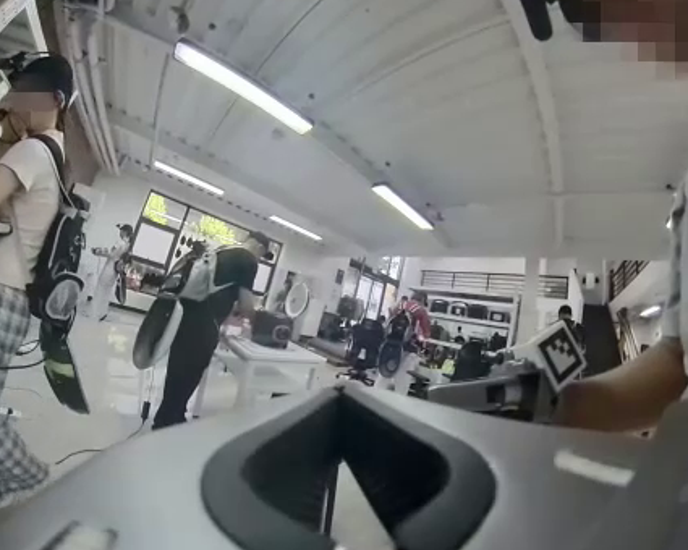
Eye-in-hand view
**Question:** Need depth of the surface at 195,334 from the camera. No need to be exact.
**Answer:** 126 cm

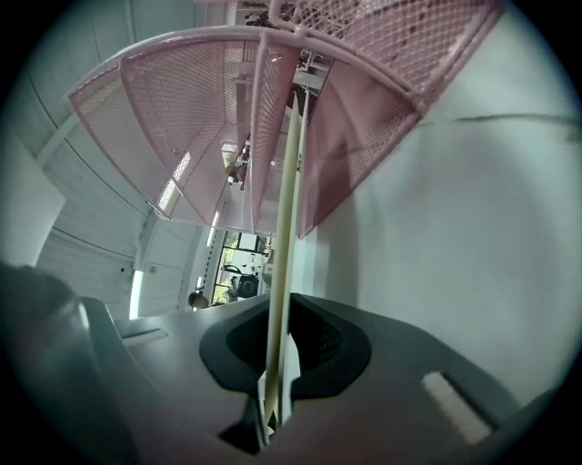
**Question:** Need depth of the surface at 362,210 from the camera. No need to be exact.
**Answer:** 10 cm

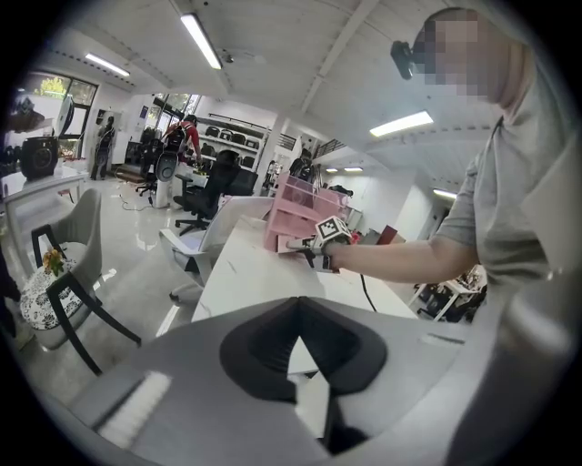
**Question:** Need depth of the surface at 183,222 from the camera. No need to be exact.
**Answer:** 154 cm

